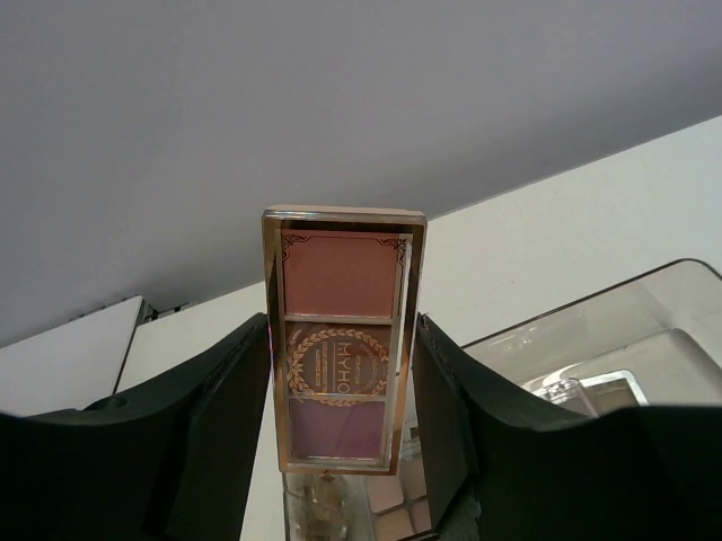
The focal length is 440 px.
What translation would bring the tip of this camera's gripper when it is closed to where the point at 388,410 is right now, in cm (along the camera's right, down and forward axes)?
(1.6, 3.0, 0.3)

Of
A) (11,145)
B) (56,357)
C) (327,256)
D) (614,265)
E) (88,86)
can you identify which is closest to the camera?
(327,256)

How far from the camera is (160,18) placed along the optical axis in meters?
0.301

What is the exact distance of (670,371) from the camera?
0.783 ft

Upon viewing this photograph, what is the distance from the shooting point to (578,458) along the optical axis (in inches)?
1.55

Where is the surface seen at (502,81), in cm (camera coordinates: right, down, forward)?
(11.4, -15.8, 35.3)

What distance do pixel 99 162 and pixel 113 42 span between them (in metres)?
0.105

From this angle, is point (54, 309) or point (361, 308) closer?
point (361, 308)

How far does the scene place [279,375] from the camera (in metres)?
0.145

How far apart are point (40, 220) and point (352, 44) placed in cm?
32.6

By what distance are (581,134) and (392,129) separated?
0.172 metres

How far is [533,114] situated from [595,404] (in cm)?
25.5

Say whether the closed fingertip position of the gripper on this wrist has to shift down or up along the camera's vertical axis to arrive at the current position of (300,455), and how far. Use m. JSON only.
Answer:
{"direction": "down", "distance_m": 0.050}

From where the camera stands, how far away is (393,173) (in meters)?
0.405

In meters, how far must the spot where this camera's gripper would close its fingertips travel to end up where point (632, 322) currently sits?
0.185

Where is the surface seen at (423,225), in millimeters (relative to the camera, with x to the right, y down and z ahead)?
(18, -14, 125)

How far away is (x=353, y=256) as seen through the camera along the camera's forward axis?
129mm

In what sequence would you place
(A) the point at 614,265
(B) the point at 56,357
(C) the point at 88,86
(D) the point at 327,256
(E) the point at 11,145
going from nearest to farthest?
(D) the point at 327,256 → (A) the point at 614,265 → (C) the point at 88,86 → (E) the point at 11,145 → (B) the point at 56,357

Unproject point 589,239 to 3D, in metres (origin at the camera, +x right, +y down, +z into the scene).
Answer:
(0.164, -0.027, 0.316)

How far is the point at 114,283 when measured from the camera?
0.470 meters

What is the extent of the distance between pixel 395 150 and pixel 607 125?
0.622 ft

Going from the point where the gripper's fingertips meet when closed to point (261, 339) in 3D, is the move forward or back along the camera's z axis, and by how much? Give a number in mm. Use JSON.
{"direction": "back", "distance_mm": 27}

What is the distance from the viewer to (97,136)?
0.356 metres

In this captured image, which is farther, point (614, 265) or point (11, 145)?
point (11, 145)

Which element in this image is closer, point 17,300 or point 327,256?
point 327,256

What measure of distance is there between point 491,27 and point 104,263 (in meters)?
0.418

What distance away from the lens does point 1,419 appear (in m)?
0.038
